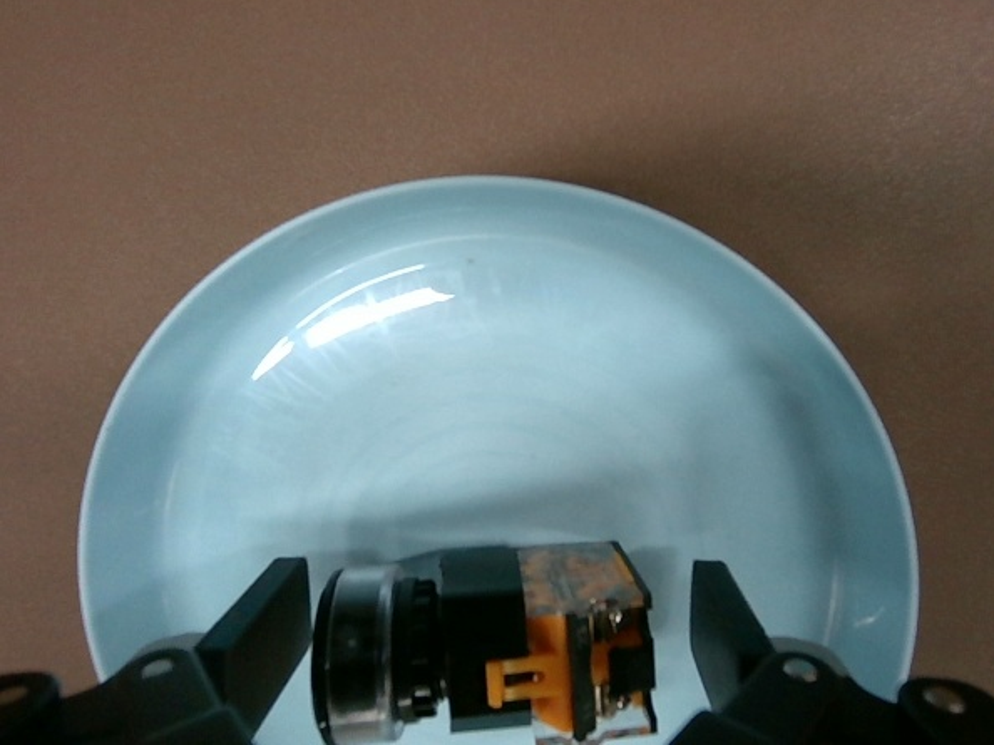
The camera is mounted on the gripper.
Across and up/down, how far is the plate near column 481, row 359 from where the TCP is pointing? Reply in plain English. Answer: About 0.3 centimeters to the left and 6.1 centimeters up.
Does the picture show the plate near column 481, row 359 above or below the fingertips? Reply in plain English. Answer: In the picture, the plate near column 481, row 359 is above the fingertips.
